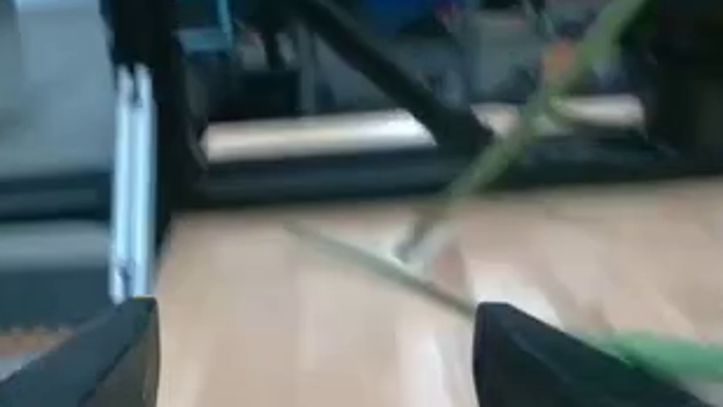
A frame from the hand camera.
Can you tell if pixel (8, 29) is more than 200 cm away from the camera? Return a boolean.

true

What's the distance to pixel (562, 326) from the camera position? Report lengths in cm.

38.7 cm, roughly.

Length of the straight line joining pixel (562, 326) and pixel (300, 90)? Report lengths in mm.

The distance is about 2355 mm.

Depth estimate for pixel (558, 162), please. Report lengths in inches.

Approximately 20.7 in.

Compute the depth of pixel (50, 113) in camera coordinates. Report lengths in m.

Approximately 3.488 m.

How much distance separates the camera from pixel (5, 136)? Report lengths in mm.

I'd estimate 3204 mm.

